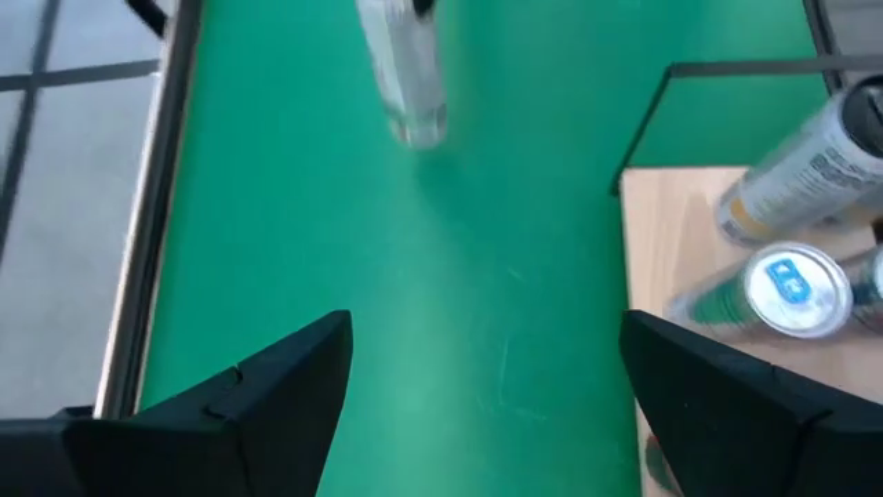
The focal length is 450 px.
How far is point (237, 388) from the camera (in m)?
0.067
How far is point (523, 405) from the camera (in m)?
0.397
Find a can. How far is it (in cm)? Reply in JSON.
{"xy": [409, 69], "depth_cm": 35.3}
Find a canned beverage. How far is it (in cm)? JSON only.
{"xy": [820, 171], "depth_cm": 26.1}
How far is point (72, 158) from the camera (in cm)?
154.4
